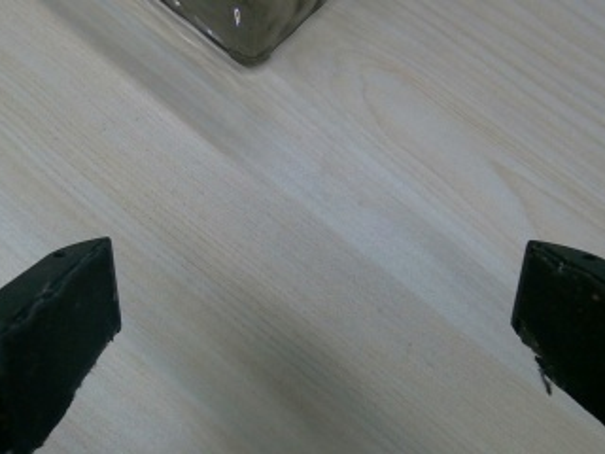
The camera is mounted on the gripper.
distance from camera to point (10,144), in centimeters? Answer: 15.3 cm
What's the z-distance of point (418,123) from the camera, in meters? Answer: 0.183 m
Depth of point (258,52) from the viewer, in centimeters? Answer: 17.2 cm
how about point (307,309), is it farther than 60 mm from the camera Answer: Yes
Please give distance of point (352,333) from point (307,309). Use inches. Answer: 0.8 in
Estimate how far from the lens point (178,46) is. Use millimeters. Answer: 176 mm
